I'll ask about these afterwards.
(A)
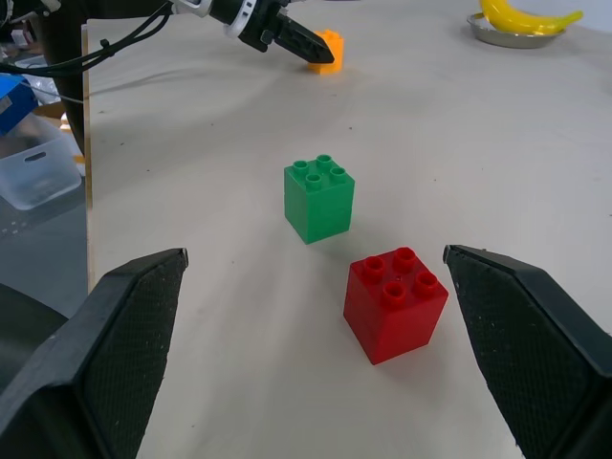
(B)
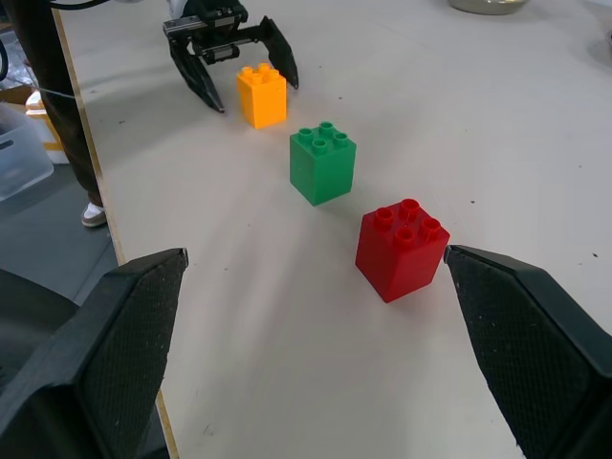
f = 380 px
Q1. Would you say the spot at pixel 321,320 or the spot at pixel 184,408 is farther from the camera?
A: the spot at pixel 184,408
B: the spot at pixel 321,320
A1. B: the spot at pixel 321,320

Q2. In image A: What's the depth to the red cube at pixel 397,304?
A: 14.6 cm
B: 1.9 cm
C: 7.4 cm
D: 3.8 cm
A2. A: 14.6 cm

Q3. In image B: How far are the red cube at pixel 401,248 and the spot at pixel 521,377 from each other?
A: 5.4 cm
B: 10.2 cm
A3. B: 10.2 cm

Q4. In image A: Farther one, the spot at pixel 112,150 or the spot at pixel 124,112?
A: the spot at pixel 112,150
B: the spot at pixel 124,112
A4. B: the spot at pixel 124,112

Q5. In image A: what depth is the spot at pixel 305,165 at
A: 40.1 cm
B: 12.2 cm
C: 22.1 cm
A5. C: 22.1 cm

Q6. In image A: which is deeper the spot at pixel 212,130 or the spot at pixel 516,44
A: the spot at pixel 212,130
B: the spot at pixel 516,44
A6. B: the spot at pixel 516,44

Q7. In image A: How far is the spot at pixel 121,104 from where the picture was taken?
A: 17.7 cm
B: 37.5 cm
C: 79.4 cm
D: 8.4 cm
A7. B: 37.5 cm

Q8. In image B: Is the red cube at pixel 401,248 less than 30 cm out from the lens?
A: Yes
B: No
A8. A: Yes

